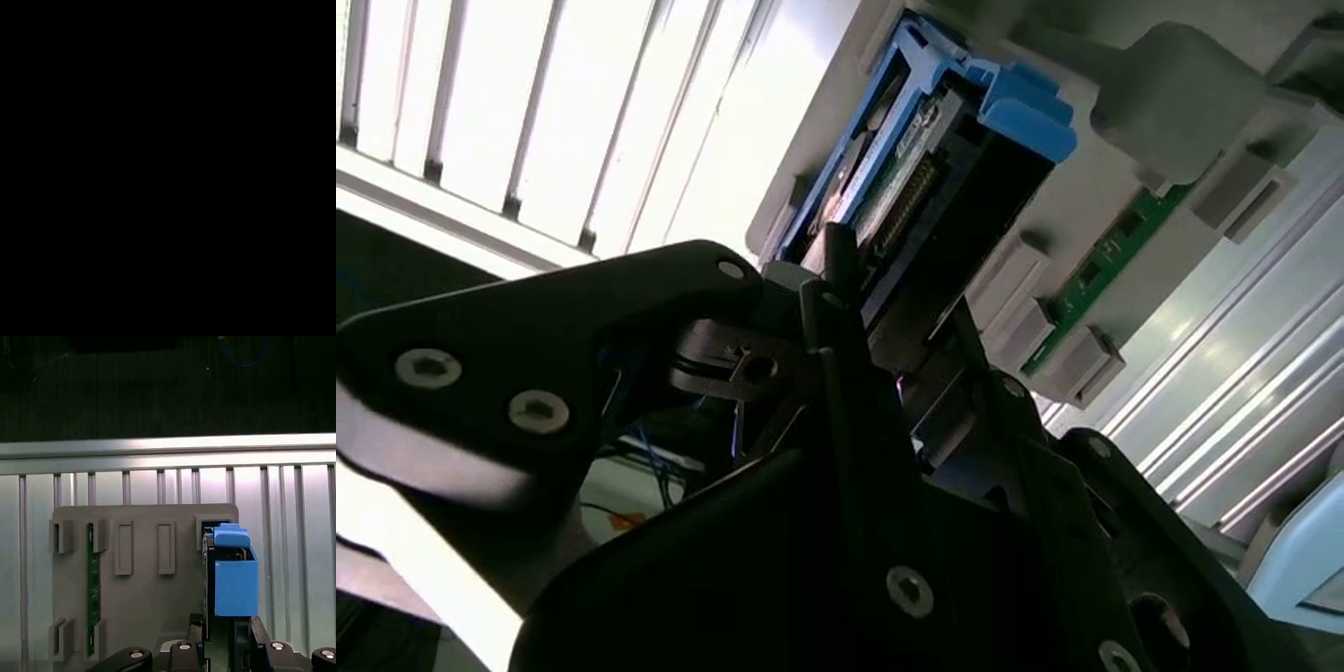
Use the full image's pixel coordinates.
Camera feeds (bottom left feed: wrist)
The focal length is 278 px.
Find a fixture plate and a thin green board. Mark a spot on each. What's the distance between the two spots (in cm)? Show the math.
Fixture plate: at (145, 601), depth ≈ 30.3 cm
Thin green board: at (94, 581), depth ≈ 28.9 cm
Offset across the image ≈ 5.7 cm
Depth offset = 30.3 - 28.9 = 1.4 cm
Total distance = √(offset across the image² + depth offset²) = √(5.7² + 1.4²) = 5.9 cm
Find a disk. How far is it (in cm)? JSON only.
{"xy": [232, 581], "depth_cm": 11.9}
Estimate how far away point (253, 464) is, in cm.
32.0
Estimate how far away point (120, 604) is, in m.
0.30
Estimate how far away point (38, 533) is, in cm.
31.1
